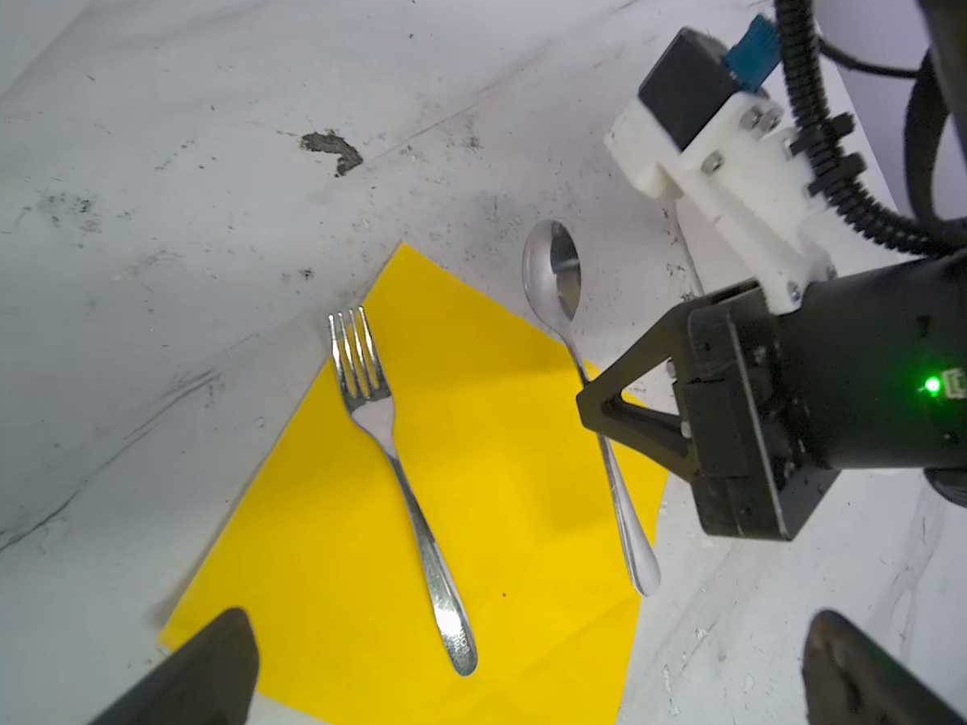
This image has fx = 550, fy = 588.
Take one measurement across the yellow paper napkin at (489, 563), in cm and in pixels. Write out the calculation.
Real span ≈ 20.0 cm
Opposite edges: (279, 442), (631, 645)
Span in pixels = √((631 - 279)² + (645 - 442)²) = 406 px
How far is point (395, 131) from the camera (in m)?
0.327
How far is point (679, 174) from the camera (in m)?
0.185
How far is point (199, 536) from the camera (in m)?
0.222
